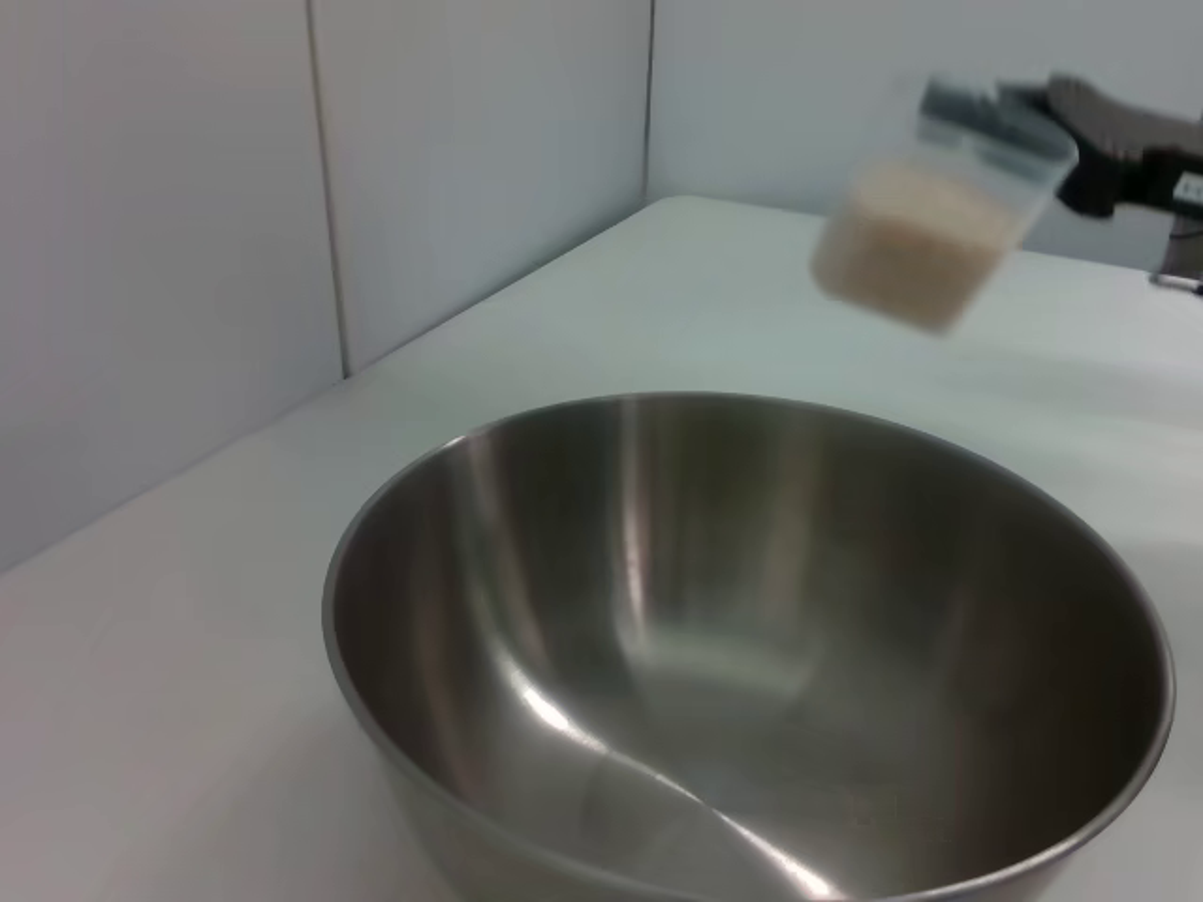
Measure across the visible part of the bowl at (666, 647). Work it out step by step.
True span ≈ 20.6 cm
Edges: (328, 648), (1166, 648)
Span in pixels = 1166 - 328 = 838 px
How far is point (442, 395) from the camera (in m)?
0.59
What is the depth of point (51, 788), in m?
0.36
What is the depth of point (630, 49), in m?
0.82
